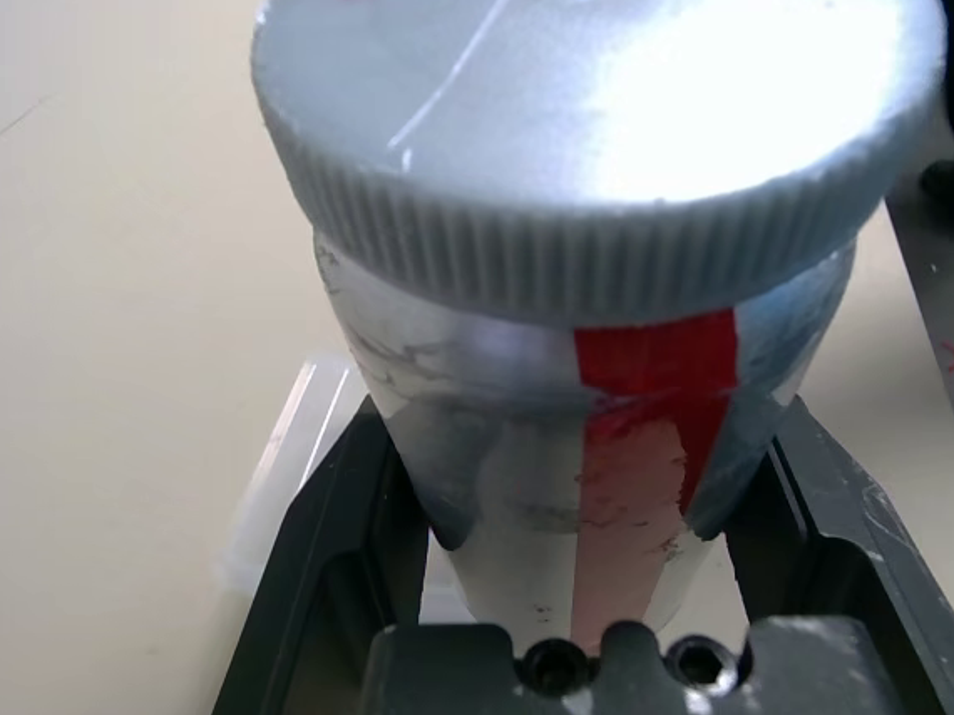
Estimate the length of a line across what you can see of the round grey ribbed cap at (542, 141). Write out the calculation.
Actual size ≈ 4.7 cm
Edge pixels: (275, 141), (909, 141)
Size in the image = 909 − 275 = 634 px
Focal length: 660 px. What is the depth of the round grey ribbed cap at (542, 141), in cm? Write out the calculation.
Distance = focal length × actual size / size in the image = 660 × 4.7 / 634 = 4.9 cm
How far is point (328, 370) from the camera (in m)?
0.270
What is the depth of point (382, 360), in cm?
6.4
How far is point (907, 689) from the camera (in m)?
0.064
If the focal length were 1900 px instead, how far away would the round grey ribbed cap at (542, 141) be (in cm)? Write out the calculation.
Distance = focal length × actual size / size in the image = 1900 × 4.7 / 634 = 14.1 cm
